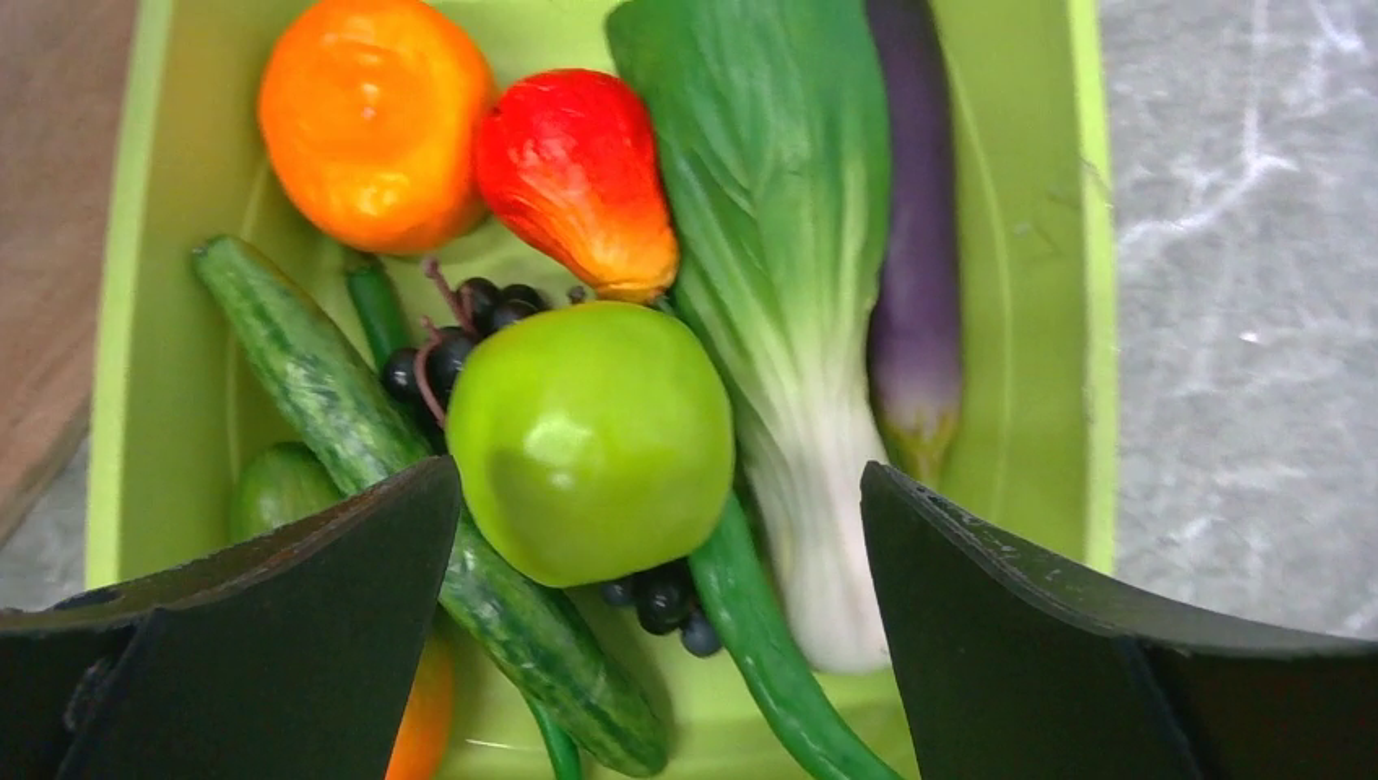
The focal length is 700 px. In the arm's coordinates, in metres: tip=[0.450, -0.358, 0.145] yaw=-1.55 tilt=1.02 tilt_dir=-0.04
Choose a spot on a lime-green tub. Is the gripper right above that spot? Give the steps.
Lime-green tub: pixel (184, 413)
Spot straight below the gripper: (653, 477)
Gap right in the image ≈ -0.138 m
Gap up in the image ≈ 0.017 m
Image right, in the arm's axes = (cos(yaw), sin(yaw)) = (cos(-1.55), sin(-1.55)) = (0.021, -1.000)
Image up, in the arm's axes = (-sin(yaw), cos(yaw)) = (1.000, 0.021)
Move = gap right × image right + gap up × image up = -0.138 × (0.021, -1.000) + 0.017 × (1.000, 0.021) = (0.014, 0.138) m
New position = tip + move = (0.450, -0.358) + (0.014, 0.138) = (0.464, -0.220) m
Length of the move = √(0.014² + 0.138²) = 0.139 m
Lined up (within 0.02 m)? 0.139 ≥ 0.02, so no
